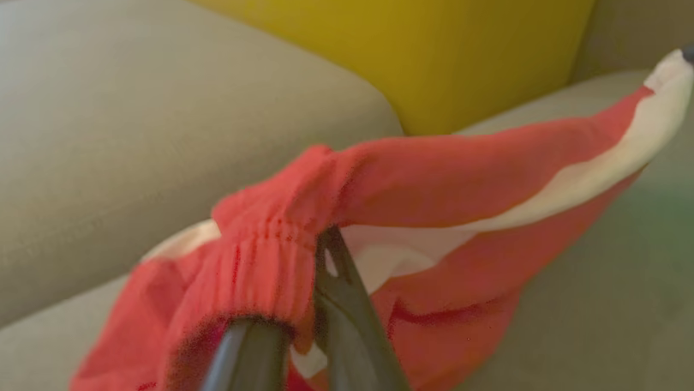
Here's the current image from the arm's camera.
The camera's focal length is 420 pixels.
Q: Depth-wise, which is further back, the surface at (430, 117) or the surface at (59, 217)?
A: the surface at (430, 117)
Q: Depth reading at the surface at (447, 39)? No need to be exact. Don't use digits.
A: fifty-three centimetres
Q: Say the depth of the surface at (156, 63). No need to be exact. Don't use digits.
A: fifty-seven centimetres
Q: In terms of depth, which comes first from the camera: the surface at (164, 64) or the surface at (100, 37)?
A: the surface at (164, 64)
